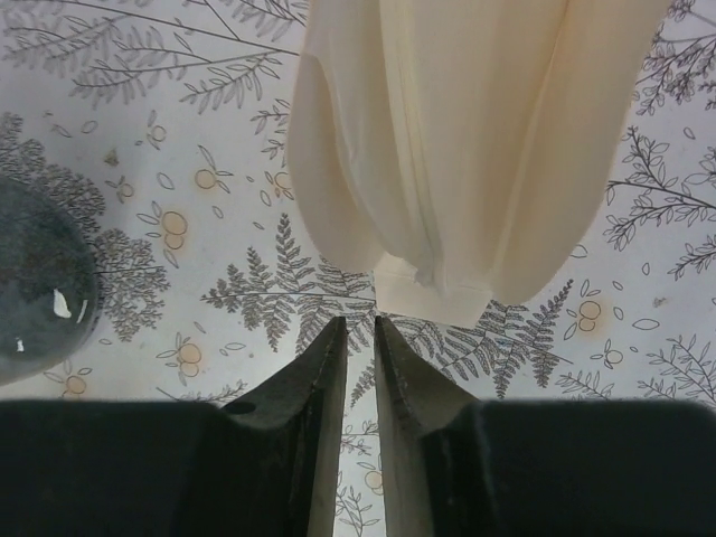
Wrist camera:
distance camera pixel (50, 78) The camera is 18.0 cm from pixel (50, 78).
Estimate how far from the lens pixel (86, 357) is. Around 20.6 cm.
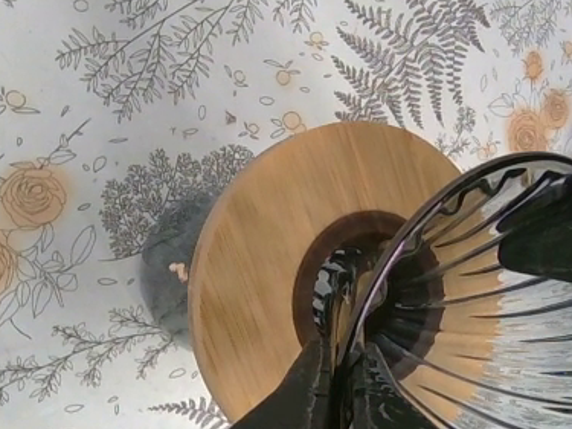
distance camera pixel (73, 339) The camera is 29.1 cm from pixel (73, 339).
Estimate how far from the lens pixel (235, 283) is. Around 17.5 cm.
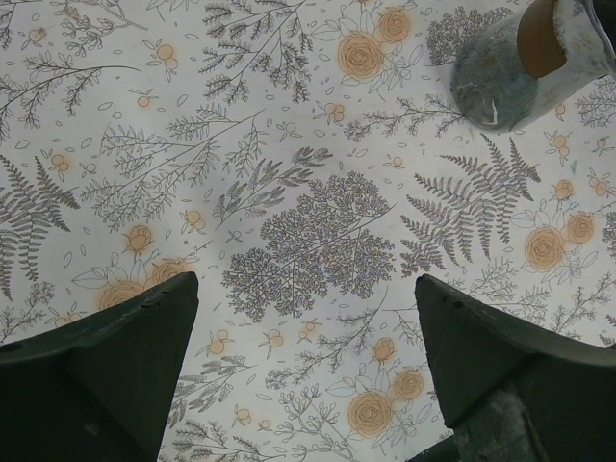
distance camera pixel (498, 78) The camera is 28.1 cm from pixel (498, 78).
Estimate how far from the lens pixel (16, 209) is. Around 28.1 cm.
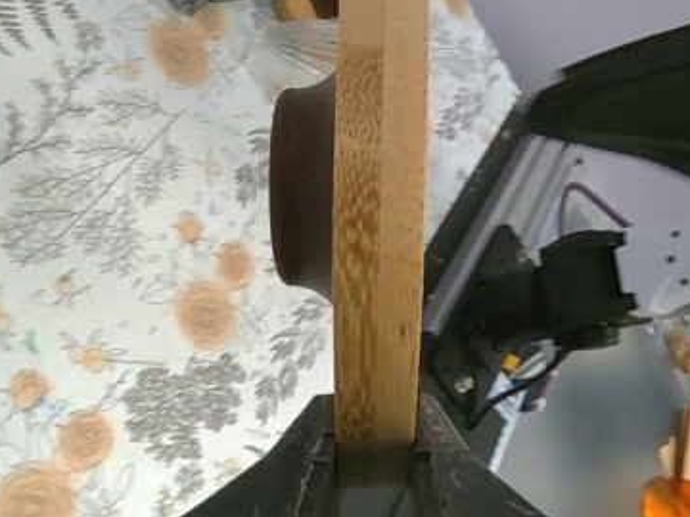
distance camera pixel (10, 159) The camera is 39.8 cm from pixel (10, 159).
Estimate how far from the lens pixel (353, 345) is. Around 10.2 cm.
